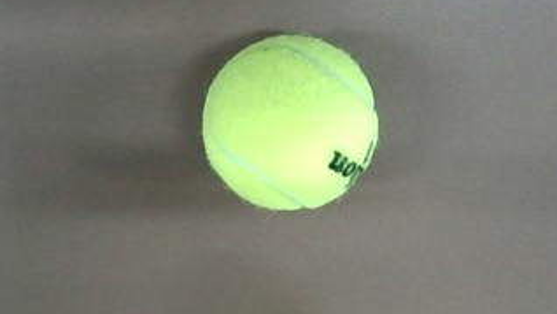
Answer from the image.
> What distance separates the tennis ball seen at (291, 123) from the camera?
24.3 cm.
> What's the actual width across the tennis ball seen at (291, 123)?
6.5 cm.
